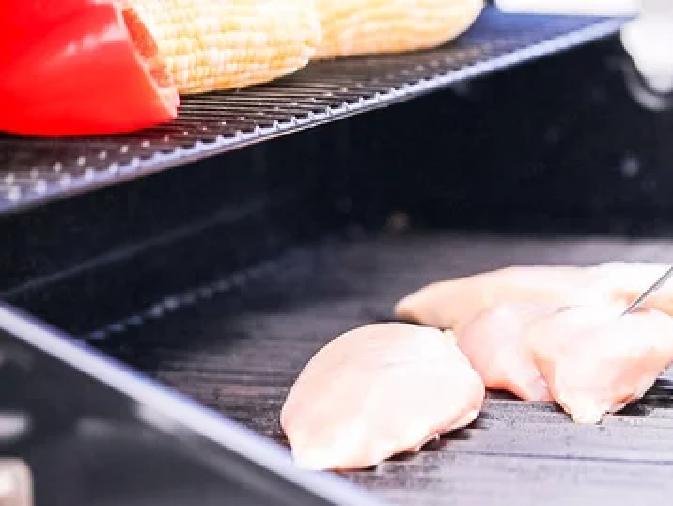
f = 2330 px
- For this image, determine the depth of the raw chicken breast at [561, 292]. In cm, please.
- Roughly 141 cm.
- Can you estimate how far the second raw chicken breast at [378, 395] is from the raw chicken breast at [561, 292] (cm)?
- Roughly 25 cm.
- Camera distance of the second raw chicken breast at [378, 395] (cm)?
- Roughly 118 cm.
